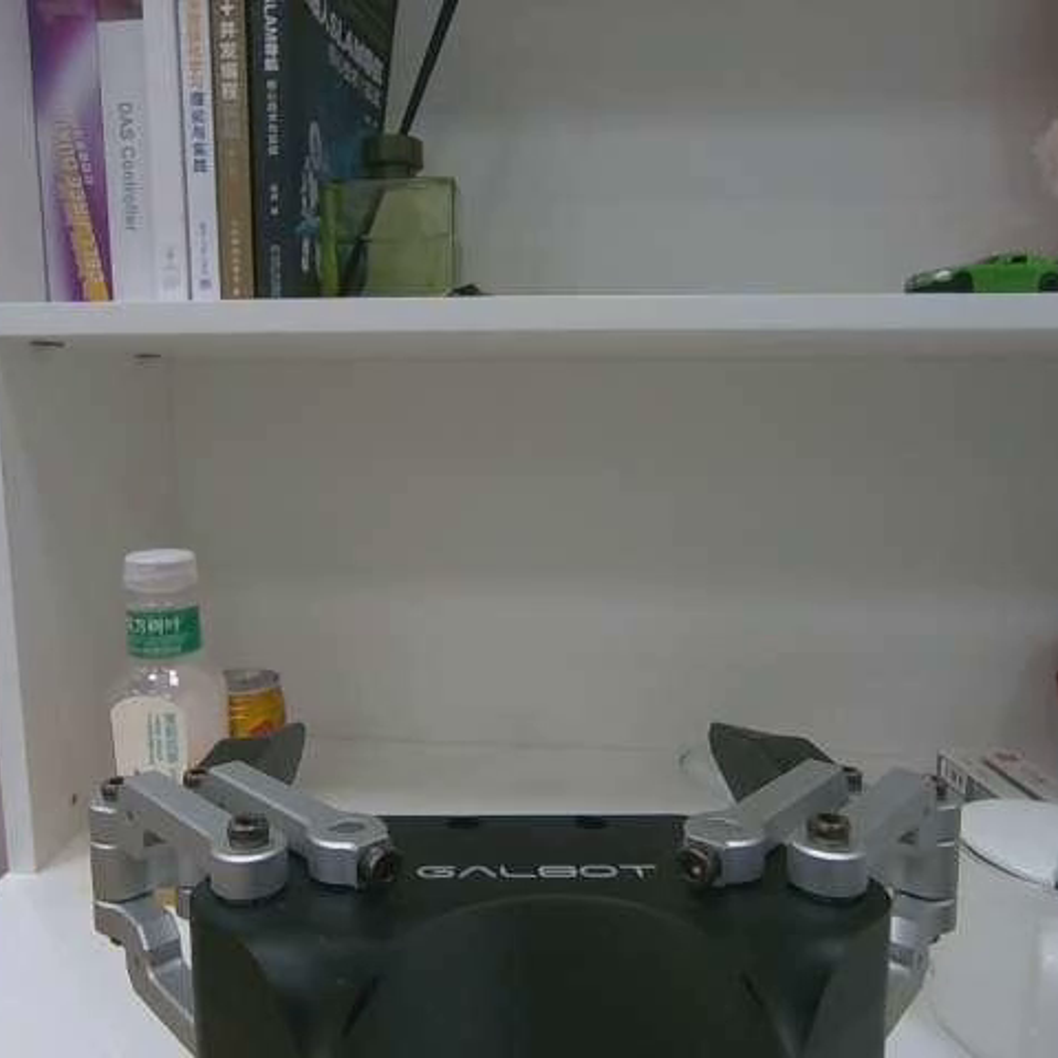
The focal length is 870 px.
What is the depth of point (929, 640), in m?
0.700
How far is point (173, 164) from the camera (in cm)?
51.1
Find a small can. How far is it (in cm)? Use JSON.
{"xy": [252, 688], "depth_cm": 61.9}
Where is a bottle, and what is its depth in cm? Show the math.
Position in the image: (389, 221)
Edges: (322, 214), (455, 214)
Size in the image = 455 − 322 = 133 px
True size ≈ 8.7 cm
Distance from the camera = focal length × true size ÷ size in the image = 870 × 8.7 ÷ 133 = 56.9 cm
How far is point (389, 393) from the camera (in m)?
0.708
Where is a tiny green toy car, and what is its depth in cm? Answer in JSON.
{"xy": [1001, 274], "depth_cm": 44.9}
